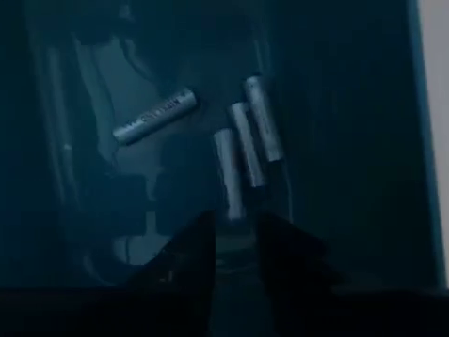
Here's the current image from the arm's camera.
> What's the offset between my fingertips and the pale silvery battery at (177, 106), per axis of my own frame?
2.4 cm left, 3.3 cm up and 5.2 cm forward
